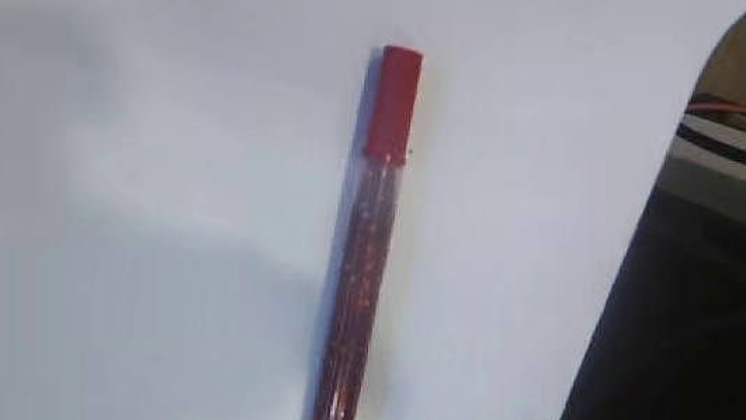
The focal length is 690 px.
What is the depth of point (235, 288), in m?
0.213
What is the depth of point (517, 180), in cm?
22.0
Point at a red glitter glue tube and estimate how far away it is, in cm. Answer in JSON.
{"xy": [363, 247], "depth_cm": 20.5}
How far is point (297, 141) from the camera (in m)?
0.205
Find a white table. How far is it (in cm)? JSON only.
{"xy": [146, 190], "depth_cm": 20.2}
